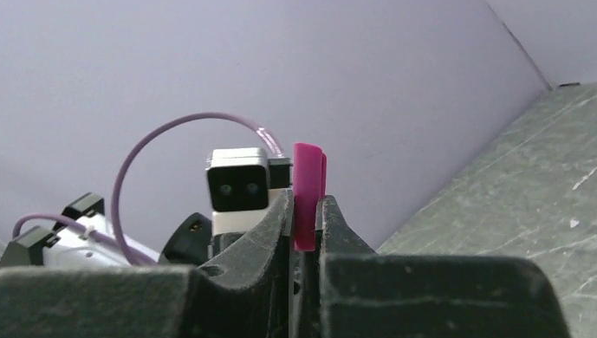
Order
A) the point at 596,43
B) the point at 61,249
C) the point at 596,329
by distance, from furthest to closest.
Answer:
the point at 596,43 → the point at 61,249 → the point at 596,329

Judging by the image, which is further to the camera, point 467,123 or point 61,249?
point 467,123

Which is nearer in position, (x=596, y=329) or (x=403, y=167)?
(x=596, y=329)

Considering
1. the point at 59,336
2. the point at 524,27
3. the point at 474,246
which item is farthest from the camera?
the point at 524,27

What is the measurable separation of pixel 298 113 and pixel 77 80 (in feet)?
1.353

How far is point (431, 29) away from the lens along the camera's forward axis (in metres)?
0.731

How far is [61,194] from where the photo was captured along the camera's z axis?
0.743m

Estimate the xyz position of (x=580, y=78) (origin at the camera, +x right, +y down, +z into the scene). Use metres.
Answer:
(0.543, -0.174, 0.675)

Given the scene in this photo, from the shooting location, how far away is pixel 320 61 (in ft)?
2.392

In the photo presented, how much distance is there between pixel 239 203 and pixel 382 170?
1.753 ft

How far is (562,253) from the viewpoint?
1.338 ft

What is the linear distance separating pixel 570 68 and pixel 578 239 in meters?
0.439

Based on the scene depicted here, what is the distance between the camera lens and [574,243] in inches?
15.94

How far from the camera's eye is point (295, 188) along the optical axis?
0.149 metres

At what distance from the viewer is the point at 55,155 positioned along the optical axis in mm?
732

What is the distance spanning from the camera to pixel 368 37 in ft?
2.387

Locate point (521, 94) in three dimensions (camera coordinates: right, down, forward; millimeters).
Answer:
(474, -157, 758)

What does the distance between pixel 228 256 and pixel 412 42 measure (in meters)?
0.741

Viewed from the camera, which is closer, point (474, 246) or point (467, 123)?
point (474, 246)

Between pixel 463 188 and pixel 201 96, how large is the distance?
526 millimetres

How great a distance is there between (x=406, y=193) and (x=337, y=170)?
0.155 metres

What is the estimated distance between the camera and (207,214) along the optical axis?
75.6 centimetres

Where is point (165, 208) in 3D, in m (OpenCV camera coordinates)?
(-0.257, 0.076, 0.751)
